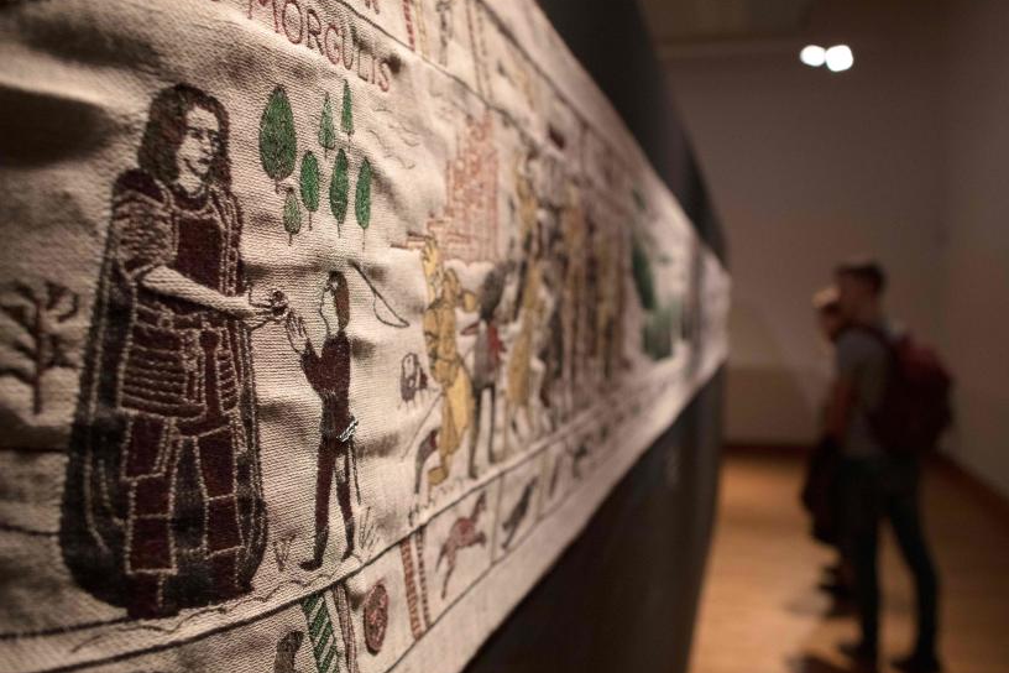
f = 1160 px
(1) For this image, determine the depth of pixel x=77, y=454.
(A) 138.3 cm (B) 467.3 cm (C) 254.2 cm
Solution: A
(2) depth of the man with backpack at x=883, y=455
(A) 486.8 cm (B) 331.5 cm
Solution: A
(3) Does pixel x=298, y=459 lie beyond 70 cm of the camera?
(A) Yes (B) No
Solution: A
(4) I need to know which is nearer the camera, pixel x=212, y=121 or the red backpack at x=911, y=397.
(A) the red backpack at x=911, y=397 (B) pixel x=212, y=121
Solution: B
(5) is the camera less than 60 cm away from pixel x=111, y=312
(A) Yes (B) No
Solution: B
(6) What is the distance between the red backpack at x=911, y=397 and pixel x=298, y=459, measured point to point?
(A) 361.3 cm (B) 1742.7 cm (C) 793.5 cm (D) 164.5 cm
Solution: A
